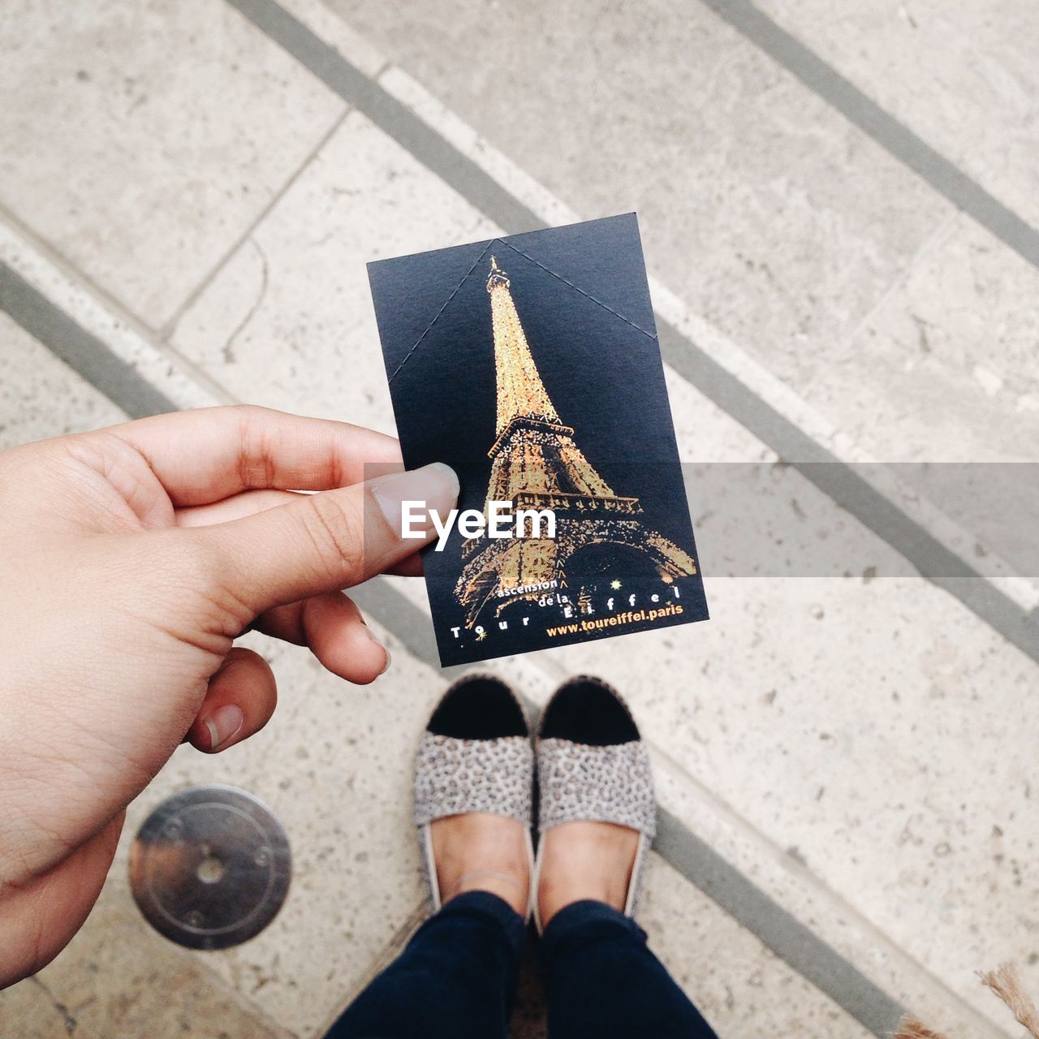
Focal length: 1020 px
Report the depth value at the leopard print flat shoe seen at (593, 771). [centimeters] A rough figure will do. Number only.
78

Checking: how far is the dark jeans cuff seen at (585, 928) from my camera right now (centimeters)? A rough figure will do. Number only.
72

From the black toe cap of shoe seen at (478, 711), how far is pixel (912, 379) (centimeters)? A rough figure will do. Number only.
43

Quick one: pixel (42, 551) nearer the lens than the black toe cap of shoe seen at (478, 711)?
yep

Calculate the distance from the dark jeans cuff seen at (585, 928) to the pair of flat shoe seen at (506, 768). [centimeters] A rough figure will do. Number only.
13

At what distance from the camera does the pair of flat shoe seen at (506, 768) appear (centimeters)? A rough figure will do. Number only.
79

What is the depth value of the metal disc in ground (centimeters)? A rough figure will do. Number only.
77

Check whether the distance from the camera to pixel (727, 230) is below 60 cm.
nope

